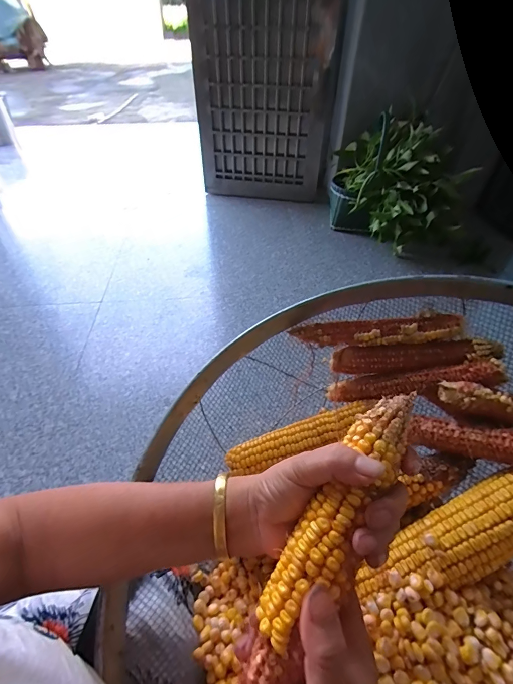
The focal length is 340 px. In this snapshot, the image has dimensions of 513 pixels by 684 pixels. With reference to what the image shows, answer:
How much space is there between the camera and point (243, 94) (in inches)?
55.50

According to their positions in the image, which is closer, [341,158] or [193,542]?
[193,542]

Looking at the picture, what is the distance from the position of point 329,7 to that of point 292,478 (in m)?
1.721

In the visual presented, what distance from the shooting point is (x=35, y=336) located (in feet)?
3.443

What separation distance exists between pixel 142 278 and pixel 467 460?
118.0 cm

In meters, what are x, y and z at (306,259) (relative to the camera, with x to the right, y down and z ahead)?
(0.205, -0.336, 1.377)

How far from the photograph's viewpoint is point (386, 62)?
1.334m

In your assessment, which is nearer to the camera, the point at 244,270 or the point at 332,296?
the point at 332,296

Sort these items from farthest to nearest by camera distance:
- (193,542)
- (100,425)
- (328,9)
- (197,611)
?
(328,9) > (100,425) > (197,611) > (193,542)

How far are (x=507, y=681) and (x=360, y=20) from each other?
180.2cm

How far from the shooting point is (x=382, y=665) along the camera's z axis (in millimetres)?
238

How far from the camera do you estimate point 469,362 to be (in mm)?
333

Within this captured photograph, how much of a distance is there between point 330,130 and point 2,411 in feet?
5.410

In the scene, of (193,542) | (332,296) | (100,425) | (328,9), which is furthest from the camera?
(328,9)

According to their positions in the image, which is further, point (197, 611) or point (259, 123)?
point (259, 123)

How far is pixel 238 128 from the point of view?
1.523 meters

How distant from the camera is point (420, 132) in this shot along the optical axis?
1.253m

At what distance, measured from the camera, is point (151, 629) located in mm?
291

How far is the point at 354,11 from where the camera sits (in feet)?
4.172

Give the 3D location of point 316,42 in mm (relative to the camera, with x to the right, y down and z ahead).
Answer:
(226, -1126, 1275)

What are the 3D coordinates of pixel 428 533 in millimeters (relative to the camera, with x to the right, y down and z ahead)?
(144, 160, 283)

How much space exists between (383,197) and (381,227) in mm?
118

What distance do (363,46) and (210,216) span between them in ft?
2.968
